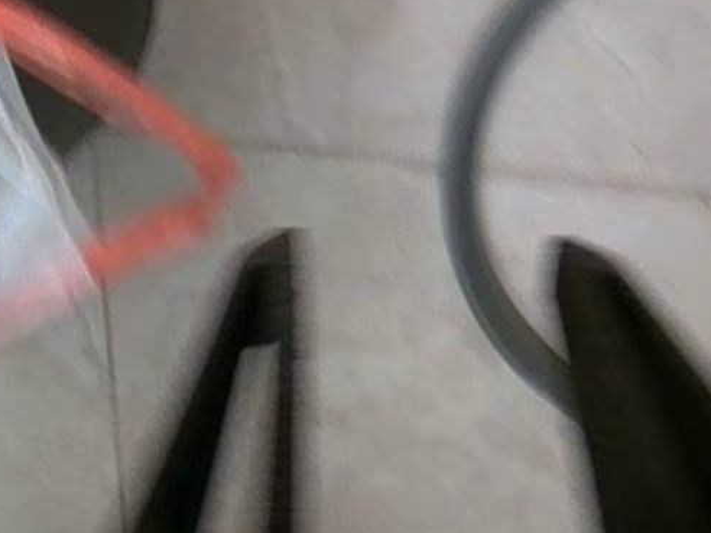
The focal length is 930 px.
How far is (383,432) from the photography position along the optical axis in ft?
1.555

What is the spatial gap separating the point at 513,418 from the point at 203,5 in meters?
0.242

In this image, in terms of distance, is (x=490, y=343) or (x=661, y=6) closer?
(x=661, y=6)

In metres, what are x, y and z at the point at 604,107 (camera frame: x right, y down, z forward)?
(0.102, -0.065, 0.383)

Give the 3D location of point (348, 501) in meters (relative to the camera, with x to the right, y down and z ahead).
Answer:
(-0.004, 0.127, 0.497)

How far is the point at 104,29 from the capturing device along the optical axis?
37.5 centimetres

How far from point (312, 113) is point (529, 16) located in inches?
3.92

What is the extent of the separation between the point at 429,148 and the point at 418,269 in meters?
0.060

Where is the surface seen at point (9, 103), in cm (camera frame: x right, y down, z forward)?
(-6.6, -3.1, 17.8)

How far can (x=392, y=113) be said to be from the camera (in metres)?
0.398

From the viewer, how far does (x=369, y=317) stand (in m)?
0.445

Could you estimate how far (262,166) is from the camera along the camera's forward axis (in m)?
0.419

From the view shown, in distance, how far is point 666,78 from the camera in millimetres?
374

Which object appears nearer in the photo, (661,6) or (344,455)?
(661,6)

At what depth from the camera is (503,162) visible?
400 millimetres

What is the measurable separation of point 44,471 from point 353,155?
26.2 cm

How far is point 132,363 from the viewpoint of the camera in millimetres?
477

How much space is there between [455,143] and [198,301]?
0.502ft

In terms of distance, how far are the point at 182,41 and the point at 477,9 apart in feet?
0.408

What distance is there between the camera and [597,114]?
385mm
